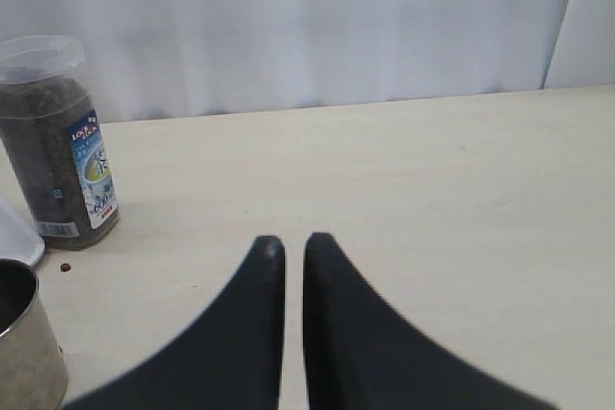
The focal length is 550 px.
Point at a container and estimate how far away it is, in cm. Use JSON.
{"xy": [50, 143], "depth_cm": 42.6}
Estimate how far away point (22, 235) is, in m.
0.495
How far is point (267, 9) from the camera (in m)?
0.651
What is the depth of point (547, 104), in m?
0.667
